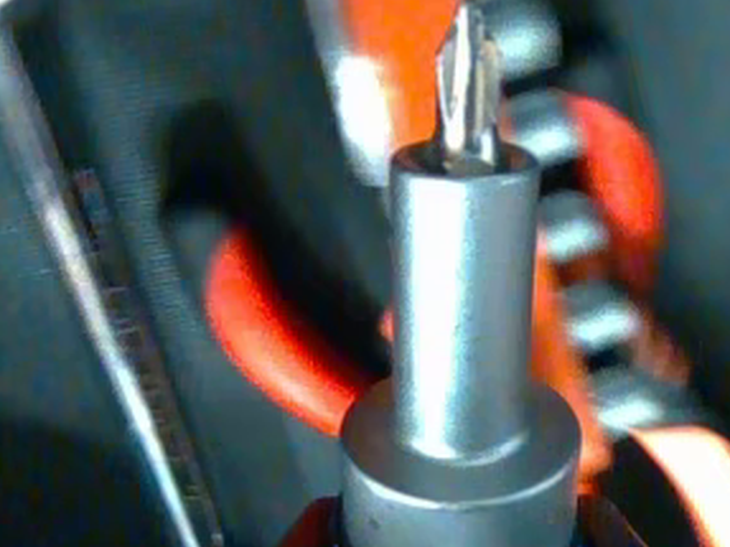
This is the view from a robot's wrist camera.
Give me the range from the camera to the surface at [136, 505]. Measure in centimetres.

approx. 14.9 centimetres

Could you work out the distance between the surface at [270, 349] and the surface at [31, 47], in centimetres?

approx. 5.3 centimetres

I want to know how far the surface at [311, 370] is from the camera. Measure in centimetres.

approx. 12.9 centimetres

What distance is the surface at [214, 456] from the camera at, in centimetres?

approx. 14.7 centimetres

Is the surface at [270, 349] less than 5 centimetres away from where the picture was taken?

no

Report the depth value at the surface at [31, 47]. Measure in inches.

approx. 4.6 inches

